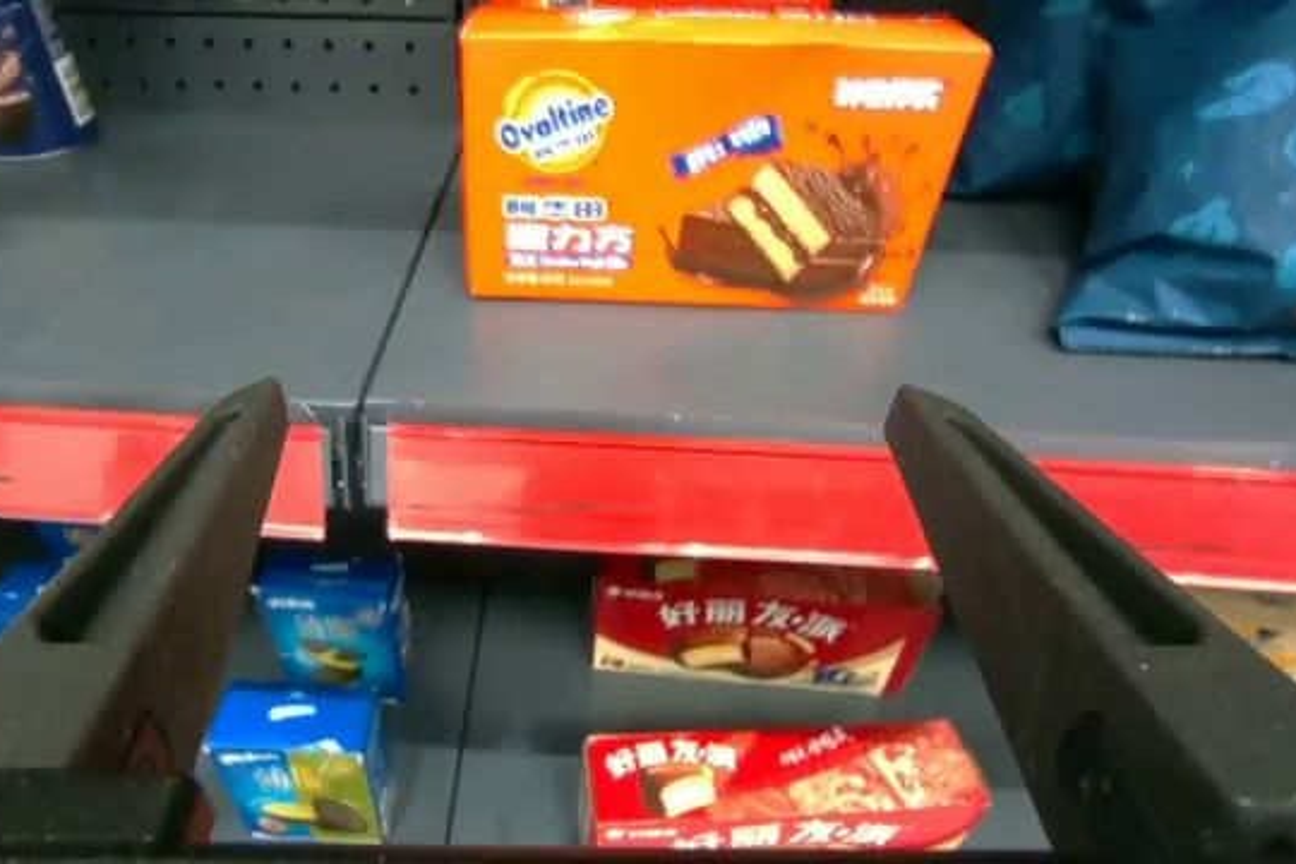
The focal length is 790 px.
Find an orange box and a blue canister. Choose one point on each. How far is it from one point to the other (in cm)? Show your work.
Orange box: at (714, 147), depth ≈ 29.1 cm
Blue canister: at (8, 63), depth ≈ 40.0 cm
Offset in the image plane ≈ 34.7 cm
Depth offset = 40.0 - 29.1 = 10.9 cm
Distance = √(offset in the image plane² + depth offset²) = √(34.7² + 10.9²) = 36.4 cm
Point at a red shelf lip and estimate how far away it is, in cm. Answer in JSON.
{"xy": [495, 488], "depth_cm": 27.4}
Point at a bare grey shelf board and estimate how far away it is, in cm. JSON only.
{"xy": [142, 272], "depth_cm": 34.3}
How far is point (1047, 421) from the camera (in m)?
0.275
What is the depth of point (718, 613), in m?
0.637
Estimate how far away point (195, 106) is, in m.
0.492
